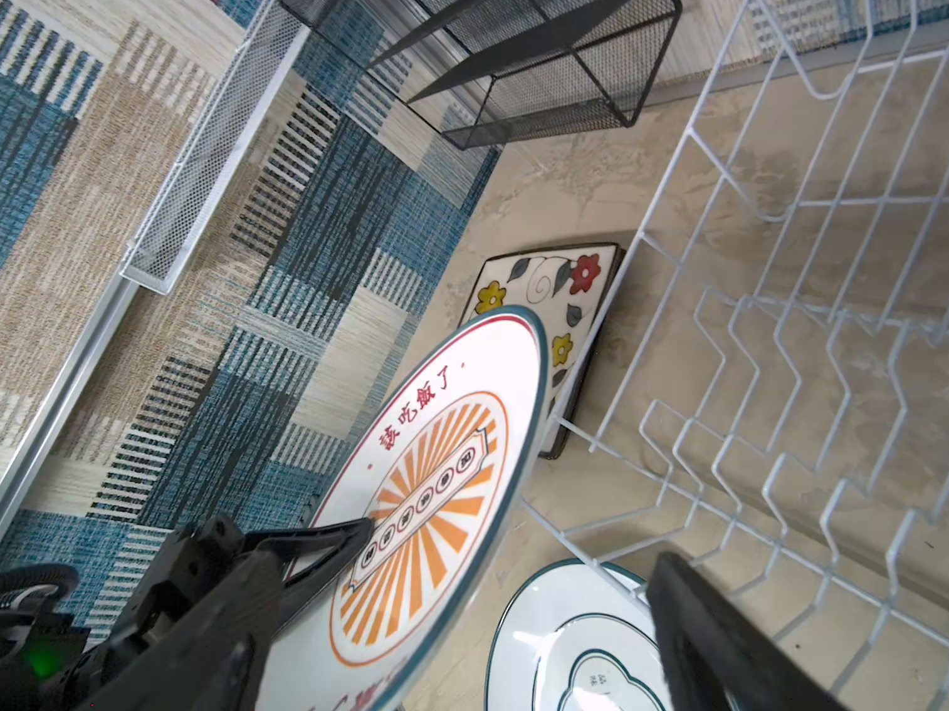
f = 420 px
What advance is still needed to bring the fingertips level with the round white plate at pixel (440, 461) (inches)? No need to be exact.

4 inches.

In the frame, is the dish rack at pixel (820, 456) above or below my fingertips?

Above.

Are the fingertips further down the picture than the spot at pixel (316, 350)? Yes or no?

Yes.

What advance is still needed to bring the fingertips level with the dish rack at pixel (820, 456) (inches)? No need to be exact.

6 inches.

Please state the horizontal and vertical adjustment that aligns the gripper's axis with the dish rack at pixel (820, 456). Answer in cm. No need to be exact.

Right by 24 centimetres, down by 10 centimetres.

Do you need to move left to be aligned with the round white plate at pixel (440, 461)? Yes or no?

Yes.

